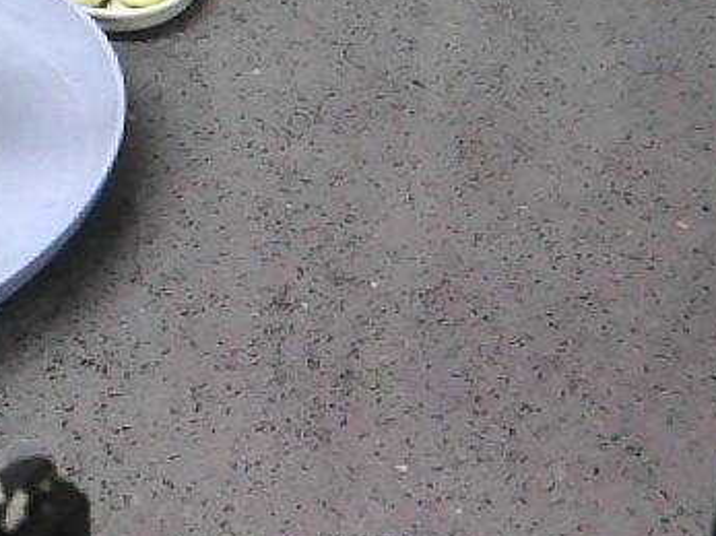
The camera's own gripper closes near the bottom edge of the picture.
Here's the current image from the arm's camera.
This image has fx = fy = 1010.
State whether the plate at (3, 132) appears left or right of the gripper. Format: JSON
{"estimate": "left"}

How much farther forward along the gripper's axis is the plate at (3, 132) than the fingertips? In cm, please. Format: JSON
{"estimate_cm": 27}

